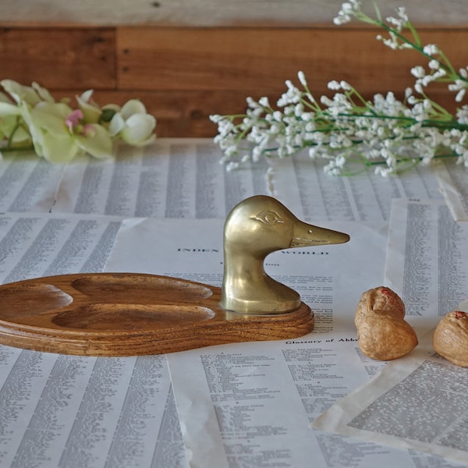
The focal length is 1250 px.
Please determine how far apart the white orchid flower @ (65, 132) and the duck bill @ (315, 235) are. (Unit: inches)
19.8 in
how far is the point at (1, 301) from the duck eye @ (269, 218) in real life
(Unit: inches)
7.9 in
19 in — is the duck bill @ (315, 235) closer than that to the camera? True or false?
false
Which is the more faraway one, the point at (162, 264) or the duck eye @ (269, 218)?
the point at (162, 264)
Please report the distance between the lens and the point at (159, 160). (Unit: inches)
52.8 in
